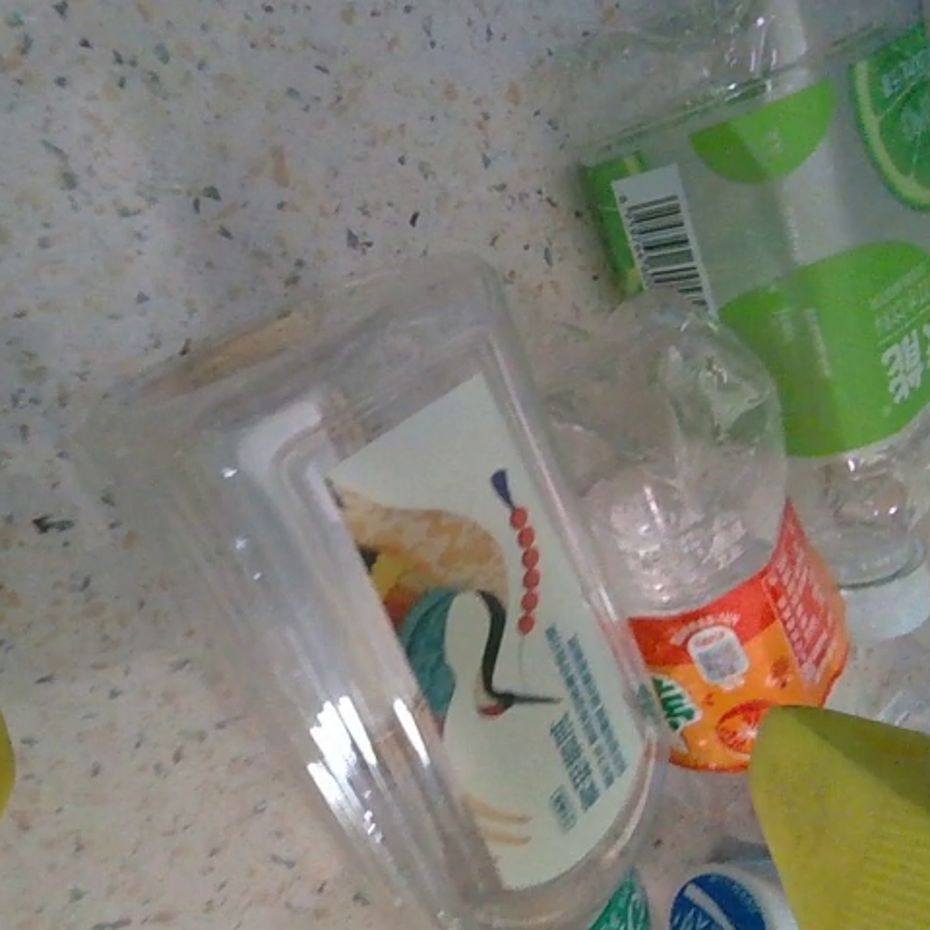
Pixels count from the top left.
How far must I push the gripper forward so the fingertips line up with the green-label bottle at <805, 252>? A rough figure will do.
Roughly 8 cm ahead of the tips.
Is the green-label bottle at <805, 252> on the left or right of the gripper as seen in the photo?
Going by the photo, right.
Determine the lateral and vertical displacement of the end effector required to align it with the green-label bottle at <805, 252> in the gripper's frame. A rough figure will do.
Go 8 cm right and 4 cm up.
